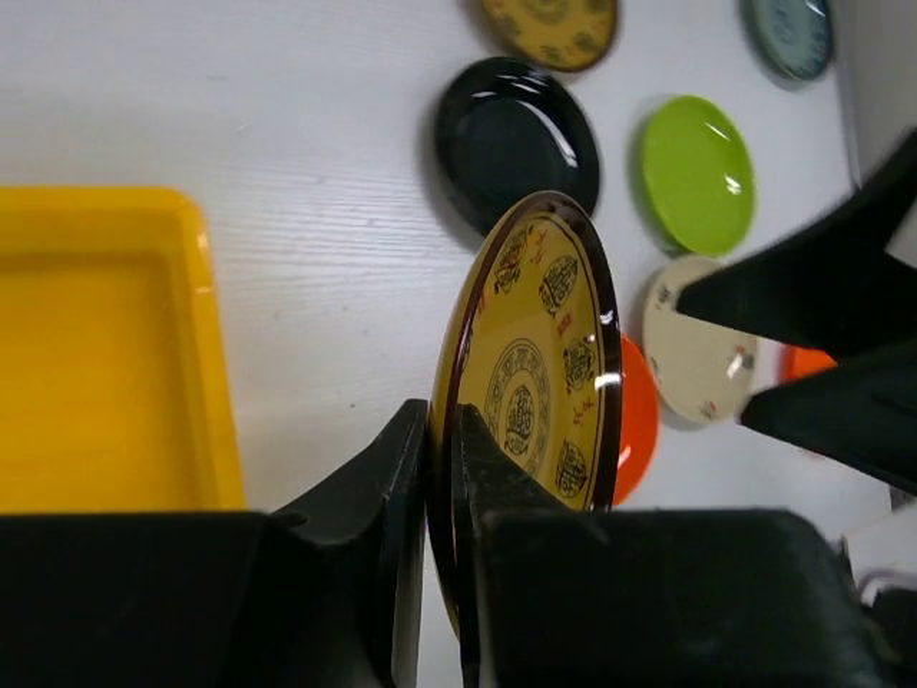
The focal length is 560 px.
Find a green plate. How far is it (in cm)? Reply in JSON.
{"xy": [698, 175], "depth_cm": 52.6}
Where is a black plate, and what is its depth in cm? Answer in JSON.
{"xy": [513, 135], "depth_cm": 42.9}
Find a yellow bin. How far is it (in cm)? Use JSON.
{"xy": [116, 414], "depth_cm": 29.9}
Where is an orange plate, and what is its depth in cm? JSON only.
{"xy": [641, 402], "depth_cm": 46.2}
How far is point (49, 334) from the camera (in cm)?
28.7
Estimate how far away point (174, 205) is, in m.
0.264
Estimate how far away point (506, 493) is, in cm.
8.5
